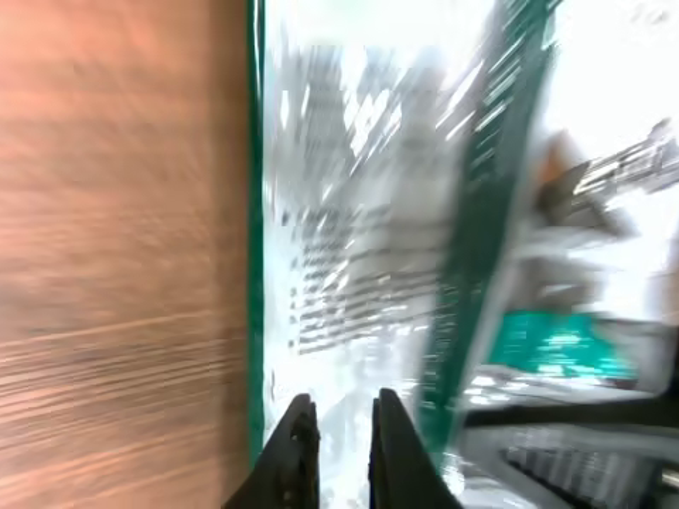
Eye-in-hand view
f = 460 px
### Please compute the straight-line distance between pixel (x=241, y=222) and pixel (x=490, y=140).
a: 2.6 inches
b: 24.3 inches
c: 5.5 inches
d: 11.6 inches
a

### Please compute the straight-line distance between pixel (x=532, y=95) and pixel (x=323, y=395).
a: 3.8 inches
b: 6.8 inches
a

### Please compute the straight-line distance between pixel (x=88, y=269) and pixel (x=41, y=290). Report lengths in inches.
0.4 inches

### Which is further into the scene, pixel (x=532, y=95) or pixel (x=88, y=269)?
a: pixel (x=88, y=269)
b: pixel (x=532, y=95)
b

